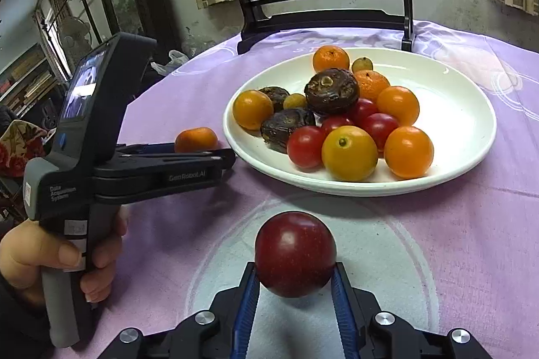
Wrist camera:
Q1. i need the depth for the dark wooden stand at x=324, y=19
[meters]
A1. Roughly 0.422 m.

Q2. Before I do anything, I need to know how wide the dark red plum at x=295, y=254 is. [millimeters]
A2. 35 mm or so.

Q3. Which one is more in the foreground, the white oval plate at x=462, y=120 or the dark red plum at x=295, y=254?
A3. Should be the dark red plum.

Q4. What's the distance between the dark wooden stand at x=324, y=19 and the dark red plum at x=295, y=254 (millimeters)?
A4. approx 510 mm

